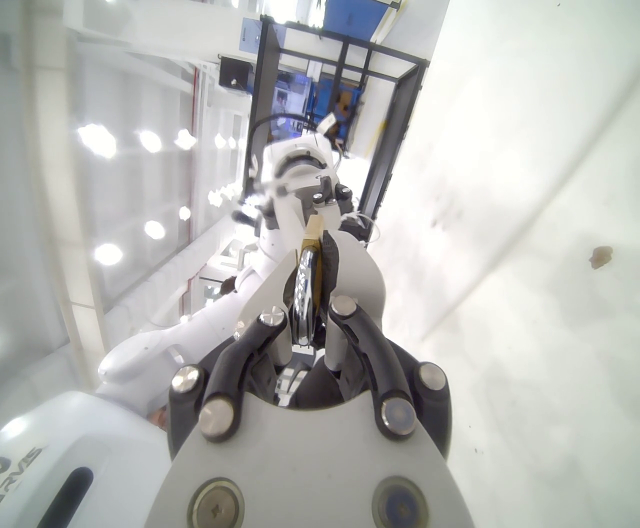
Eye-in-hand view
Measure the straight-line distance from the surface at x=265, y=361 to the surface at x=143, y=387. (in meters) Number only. 0.421
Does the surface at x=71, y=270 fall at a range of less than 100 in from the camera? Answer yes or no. No
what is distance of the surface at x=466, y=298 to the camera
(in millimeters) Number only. 236
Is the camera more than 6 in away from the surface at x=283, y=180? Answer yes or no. Yes
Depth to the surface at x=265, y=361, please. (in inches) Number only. 3.1
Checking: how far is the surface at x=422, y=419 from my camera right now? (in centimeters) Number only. 6.2
